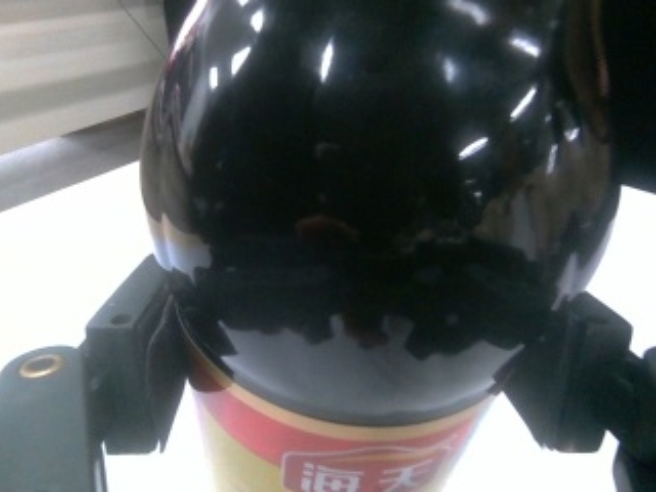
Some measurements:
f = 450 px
**Question:** I'd like the distance from the camera to pixel column 220, row 302. I need it in cm.
**Answer:** 6.1

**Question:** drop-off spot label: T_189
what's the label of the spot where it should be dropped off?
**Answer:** the drop-off spot is labelled T_189.

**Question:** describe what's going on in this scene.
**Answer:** a dark, glossy bottle with a red and yellow label is sitting between two black gripper fingers. behind it is a bright white surface, with a pale striped area at the upper left and a dark area on the right. some bright lights are reflecting off the bottle.

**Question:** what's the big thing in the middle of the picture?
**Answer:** a dark, shiny bottle

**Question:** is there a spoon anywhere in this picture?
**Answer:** no, there's no spoon in view.

